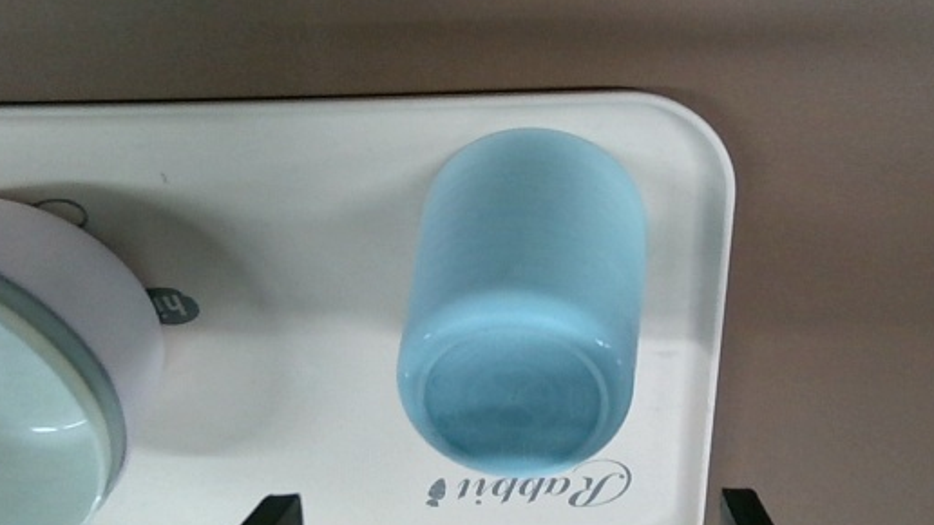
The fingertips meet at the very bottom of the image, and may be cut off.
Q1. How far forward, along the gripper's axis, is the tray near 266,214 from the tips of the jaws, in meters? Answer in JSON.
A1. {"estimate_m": 0.077}

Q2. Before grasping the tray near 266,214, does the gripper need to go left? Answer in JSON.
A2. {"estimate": true}

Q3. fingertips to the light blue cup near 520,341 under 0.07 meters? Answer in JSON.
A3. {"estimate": true}

